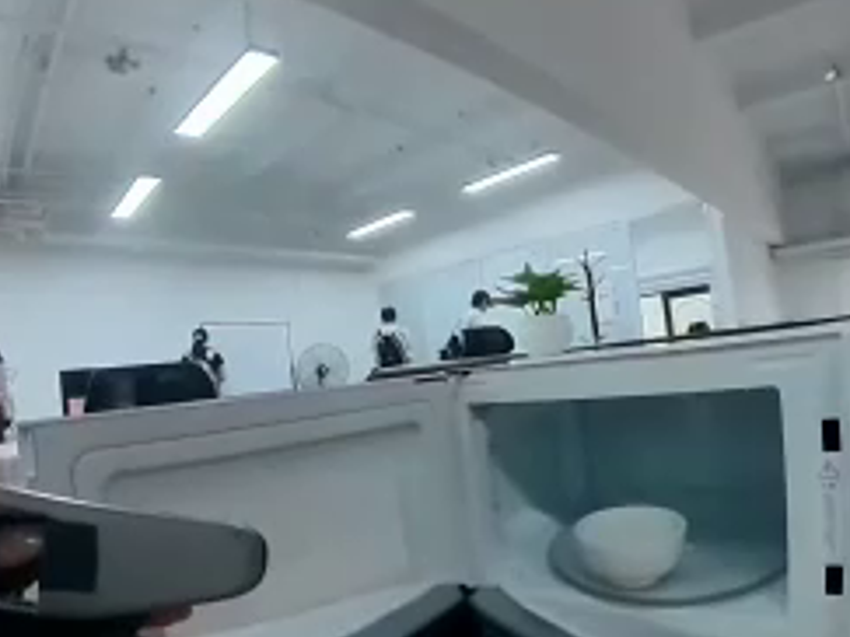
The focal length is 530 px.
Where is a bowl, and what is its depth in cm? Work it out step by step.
Position in the image: (631, 544)
Edge pixels: (578, 547), (683, 547)
Size in pixels = 683 - 578 = 105 px
Physical size ~ 9.0 cm
Distance = focal length * physical size / size in pixels = 530 * 9.0 / 105 = 45.4 cm
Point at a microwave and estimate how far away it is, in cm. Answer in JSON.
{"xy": [830, 463], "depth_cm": 31.4}
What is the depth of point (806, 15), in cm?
322.1
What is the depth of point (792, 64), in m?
3.773
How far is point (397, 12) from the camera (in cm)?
155.5
